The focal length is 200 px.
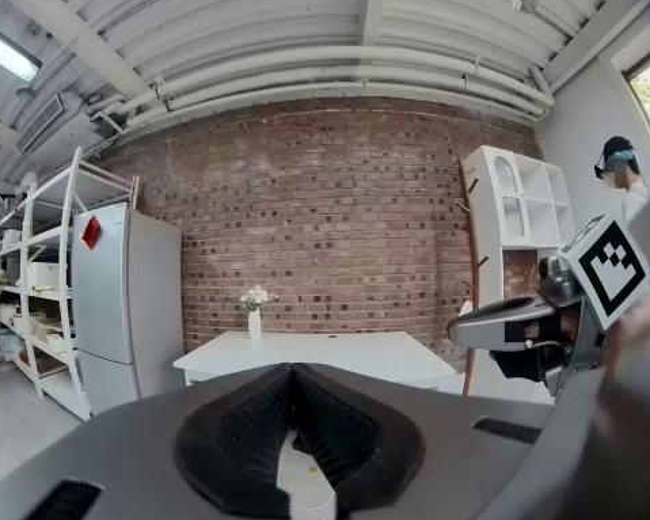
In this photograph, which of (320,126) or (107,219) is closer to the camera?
(107,219)

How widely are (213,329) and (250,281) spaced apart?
459 millimetres

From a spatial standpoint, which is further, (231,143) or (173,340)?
(231,143)

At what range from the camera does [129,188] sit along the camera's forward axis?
4.029 feet

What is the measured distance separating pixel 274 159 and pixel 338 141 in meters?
0.491

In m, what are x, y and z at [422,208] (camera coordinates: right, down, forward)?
(0.701, -0.365, 1.407)

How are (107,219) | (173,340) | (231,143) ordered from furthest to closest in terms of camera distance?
(231,143)
(173,340)
(107,219)

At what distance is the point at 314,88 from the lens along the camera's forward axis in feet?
4.325

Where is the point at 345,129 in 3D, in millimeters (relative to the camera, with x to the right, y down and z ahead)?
(178, -992, 1431)

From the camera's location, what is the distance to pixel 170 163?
1.367 meters

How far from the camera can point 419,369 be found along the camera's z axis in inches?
30.36

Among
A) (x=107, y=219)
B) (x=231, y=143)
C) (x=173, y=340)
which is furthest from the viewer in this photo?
(x=231, y=143)

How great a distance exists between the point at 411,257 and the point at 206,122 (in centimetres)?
197.8

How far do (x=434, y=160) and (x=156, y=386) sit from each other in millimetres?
2471

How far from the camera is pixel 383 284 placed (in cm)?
136.2

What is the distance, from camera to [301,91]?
1.385 meters

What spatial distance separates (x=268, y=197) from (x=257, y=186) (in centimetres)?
12.2

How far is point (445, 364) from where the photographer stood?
79.1 centimetres

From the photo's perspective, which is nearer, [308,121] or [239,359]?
[239,359]

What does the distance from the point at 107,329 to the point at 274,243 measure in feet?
3.710

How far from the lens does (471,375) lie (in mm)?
943

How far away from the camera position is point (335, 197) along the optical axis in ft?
4.551

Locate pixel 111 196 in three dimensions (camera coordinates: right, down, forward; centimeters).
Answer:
(-186.7, -59.6, 120.7)
